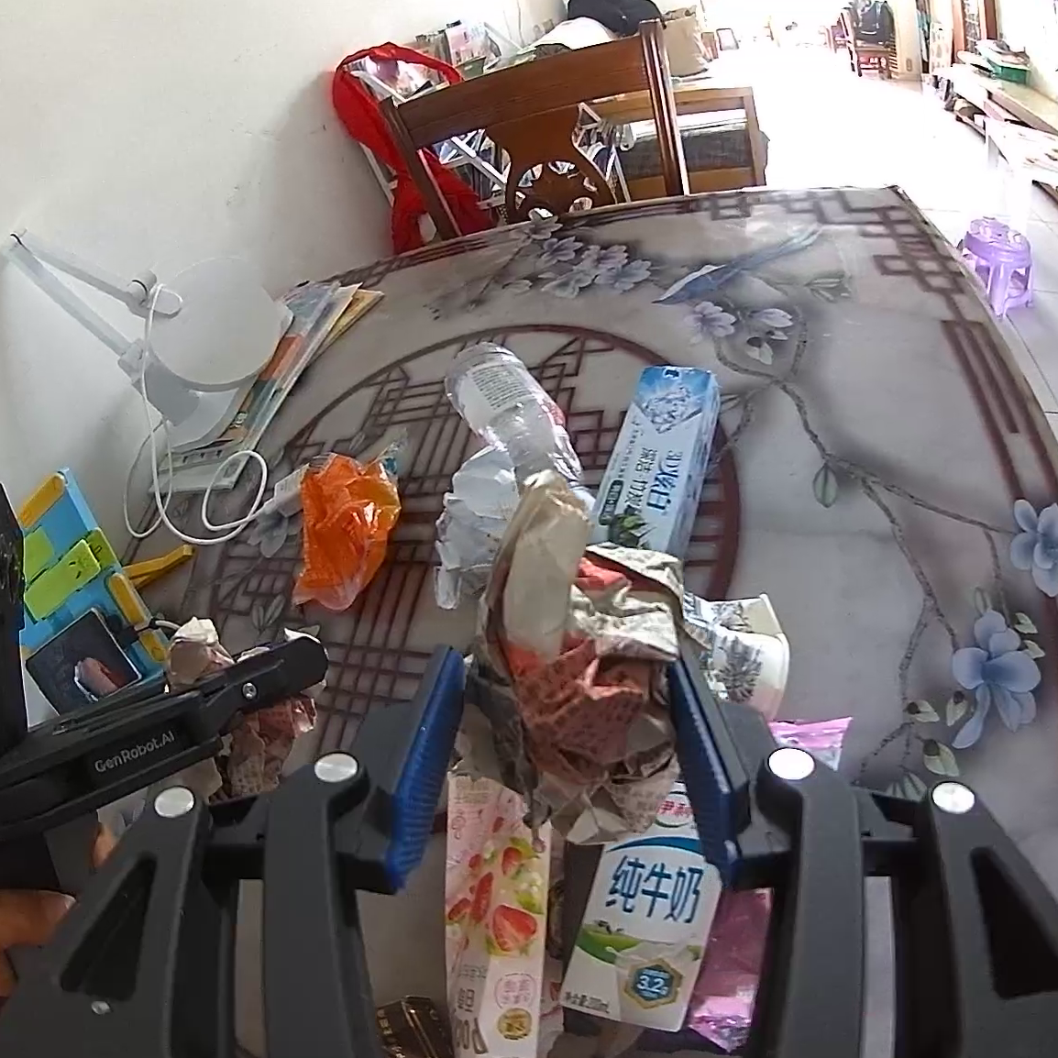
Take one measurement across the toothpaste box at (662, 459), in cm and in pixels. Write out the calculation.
Actual size ≈ 5.4 cm
Endpoints: (613, 447), (705, 470)
Apparent size = √((705 - 613)² + (470 - 447)²) = 95 px
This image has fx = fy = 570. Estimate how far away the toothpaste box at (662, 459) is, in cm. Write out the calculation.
Depth = focal length · actual size / apparent size = 570 · 5.4 / 95 = 32.4 cm
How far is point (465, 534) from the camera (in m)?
0.310
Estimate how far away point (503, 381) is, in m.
0.366
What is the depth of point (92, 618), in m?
0.342
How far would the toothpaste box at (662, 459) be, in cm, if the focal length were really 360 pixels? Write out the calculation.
Depth = focal length · actual size / apparent size = 360 · 5.4 / 95 = 20.5 cm
